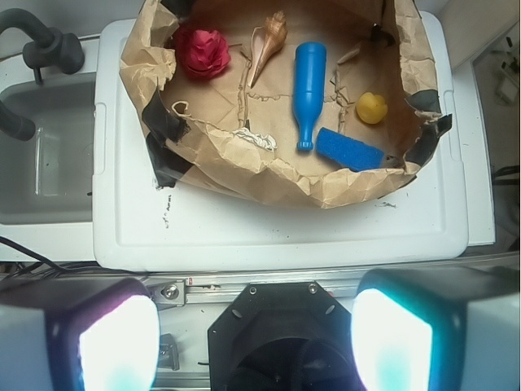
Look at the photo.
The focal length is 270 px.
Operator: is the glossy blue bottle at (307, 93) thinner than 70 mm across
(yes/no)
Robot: yes
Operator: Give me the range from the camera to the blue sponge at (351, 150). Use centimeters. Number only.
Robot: 28
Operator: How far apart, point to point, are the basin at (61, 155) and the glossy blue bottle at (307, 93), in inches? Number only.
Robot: 12
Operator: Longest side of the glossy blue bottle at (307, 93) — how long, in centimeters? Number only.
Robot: 12
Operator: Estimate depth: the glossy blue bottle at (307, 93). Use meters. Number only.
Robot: 0.29
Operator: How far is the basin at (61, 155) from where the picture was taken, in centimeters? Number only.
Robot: 33
